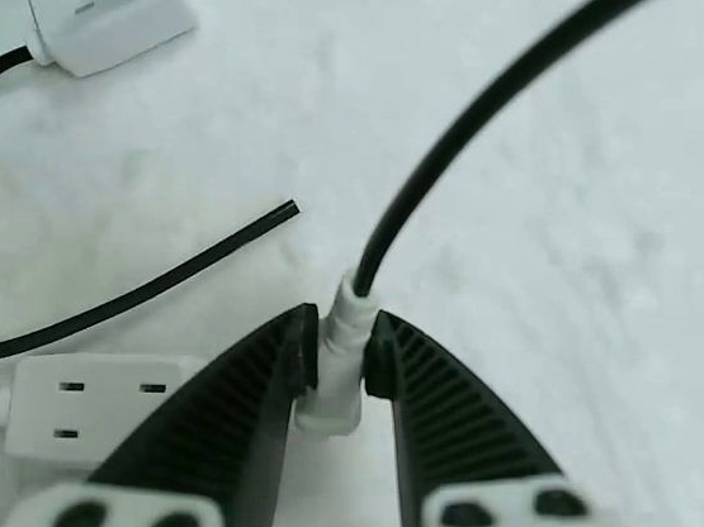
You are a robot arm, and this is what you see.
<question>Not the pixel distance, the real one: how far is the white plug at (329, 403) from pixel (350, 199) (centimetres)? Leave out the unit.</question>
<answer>7</answer>
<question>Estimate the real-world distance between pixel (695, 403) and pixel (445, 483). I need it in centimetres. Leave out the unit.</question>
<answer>10</answer>
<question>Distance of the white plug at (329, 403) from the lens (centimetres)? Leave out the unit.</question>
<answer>14</answer>
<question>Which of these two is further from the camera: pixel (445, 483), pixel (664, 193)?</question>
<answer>pixel (664, 193)</answer>
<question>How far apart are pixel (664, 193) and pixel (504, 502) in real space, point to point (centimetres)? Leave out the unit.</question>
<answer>12</answer>
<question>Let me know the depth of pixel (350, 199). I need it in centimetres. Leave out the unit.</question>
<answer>18</answer>
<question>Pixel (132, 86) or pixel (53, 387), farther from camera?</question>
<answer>pixel (132, 86)</answer>
